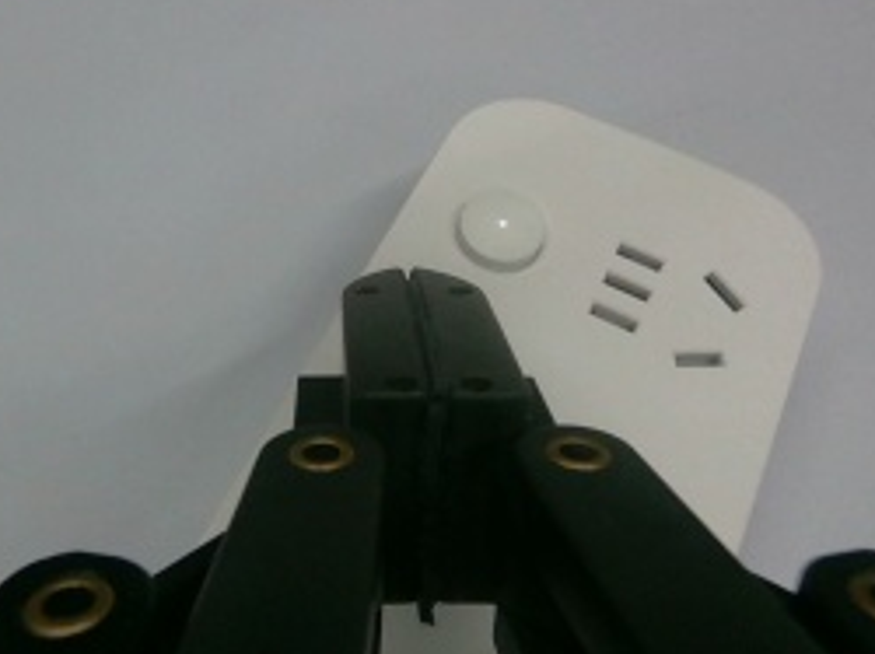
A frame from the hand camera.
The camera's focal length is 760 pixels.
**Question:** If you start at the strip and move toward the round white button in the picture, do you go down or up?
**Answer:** up

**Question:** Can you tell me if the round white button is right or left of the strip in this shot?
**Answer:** left

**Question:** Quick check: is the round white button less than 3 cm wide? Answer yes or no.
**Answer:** yes

